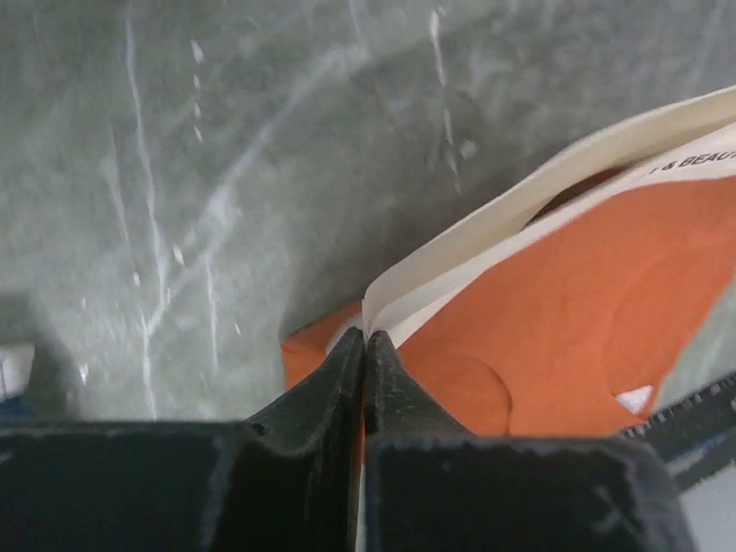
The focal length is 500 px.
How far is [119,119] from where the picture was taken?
0.19 metres

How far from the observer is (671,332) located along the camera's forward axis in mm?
358

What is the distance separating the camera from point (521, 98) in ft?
0.81

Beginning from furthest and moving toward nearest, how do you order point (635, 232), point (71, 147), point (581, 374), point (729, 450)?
point (729, 450)
point (581, 374)
point (635, 232)
point (71, 147)

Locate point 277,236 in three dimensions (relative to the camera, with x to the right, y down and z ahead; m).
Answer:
(-0.041, -0.018, 0.230)

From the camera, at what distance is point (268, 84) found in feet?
0.67

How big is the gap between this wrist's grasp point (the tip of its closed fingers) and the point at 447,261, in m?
0.04

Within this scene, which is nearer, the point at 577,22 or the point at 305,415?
the point at 305,415

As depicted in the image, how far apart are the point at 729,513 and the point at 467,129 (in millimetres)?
536

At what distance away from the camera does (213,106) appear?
0.20 meters

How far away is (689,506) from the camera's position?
1.529 feet

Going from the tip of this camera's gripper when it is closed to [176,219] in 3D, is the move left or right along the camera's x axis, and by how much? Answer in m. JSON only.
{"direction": "left", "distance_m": 0.081}

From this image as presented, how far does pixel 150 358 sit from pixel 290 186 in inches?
4.01

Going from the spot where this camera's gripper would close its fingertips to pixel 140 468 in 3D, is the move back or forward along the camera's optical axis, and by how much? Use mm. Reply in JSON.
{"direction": "back", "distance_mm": 116}

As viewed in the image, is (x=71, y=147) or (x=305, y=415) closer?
(x=305, y=415)

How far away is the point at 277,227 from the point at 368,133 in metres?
0.06

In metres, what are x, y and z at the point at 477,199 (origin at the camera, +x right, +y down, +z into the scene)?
(0.058, -0.040, 0.259)

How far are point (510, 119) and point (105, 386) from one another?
0.761 feet

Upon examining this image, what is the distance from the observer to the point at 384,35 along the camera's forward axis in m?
0.21

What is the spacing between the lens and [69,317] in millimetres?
213

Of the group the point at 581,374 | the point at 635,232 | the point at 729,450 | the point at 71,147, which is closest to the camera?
the point at 71,147

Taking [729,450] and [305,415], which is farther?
[729,450]

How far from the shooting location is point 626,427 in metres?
0.38

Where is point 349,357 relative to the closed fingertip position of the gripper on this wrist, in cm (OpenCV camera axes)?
(-0.4, 0.0, -3.5)

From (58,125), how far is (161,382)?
0.12m

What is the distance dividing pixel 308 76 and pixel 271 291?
98 millimetres

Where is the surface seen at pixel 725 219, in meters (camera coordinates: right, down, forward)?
(0.248, -0.040, 0.332)
